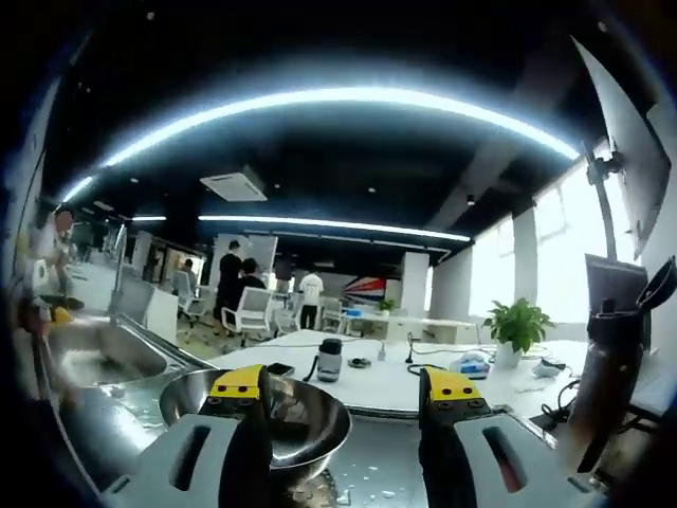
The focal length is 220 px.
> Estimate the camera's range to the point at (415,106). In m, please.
1.67
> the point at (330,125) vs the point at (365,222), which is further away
point at (365,222)
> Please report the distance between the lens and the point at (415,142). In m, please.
2.16
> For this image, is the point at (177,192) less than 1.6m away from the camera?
no
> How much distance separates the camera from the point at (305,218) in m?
4.29
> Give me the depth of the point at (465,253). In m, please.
4.75
